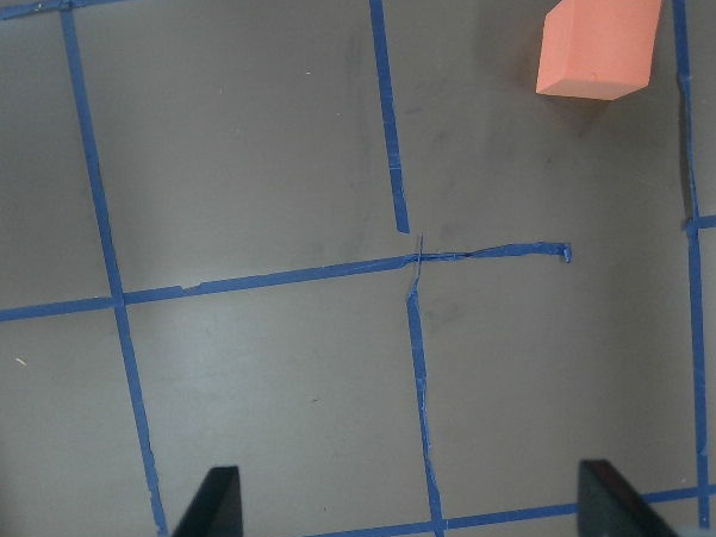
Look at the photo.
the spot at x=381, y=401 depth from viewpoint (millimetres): 478
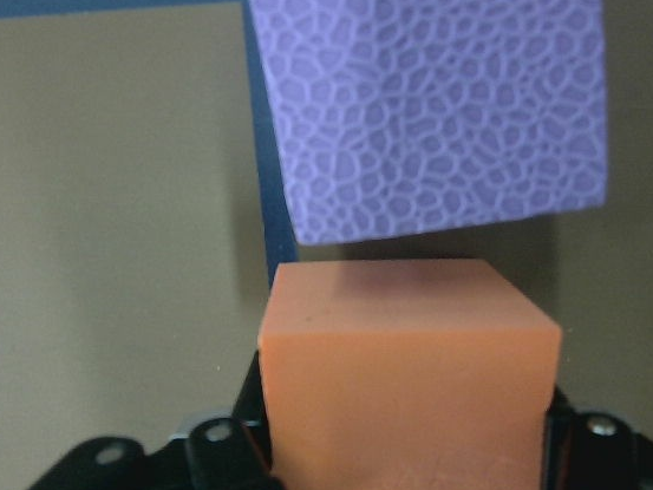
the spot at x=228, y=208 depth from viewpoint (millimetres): 171
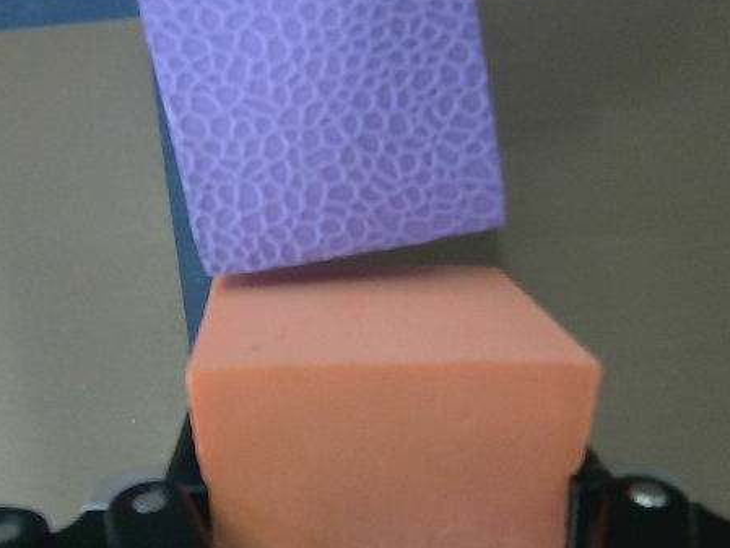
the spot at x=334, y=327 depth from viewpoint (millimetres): 131
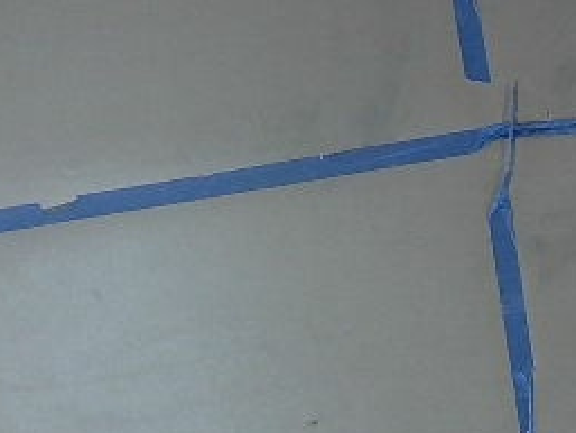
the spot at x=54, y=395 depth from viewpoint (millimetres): 469
